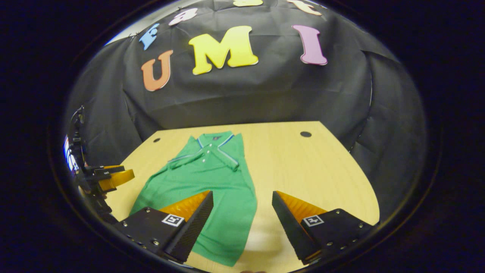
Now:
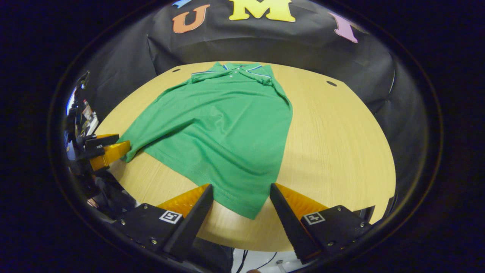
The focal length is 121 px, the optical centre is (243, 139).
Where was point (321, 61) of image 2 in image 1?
[292, 108]
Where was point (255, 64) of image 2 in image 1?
[228, 133]
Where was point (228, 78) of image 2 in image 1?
[201, 164]
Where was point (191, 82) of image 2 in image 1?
[170, 169]
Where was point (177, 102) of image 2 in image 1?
[163, 195]
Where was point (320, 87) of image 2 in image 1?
[292, 145]
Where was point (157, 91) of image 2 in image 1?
[143, 172]
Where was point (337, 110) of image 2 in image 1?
[309, 180]
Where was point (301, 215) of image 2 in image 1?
on the gripper
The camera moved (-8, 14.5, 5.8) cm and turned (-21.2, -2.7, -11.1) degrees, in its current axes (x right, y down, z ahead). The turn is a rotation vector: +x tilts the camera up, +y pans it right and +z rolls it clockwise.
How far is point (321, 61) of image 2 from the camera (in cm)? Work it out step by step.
In image 1: (292, 108)
Lens distortion: too large to triangulate
Estimated depth ≈ 41.9 cm
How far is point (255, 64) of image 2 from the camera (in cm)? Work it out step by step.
In image 1: (228, 133)
Lens distortion: too large to triangulate
Estimated depth ≈ 46.6 cm
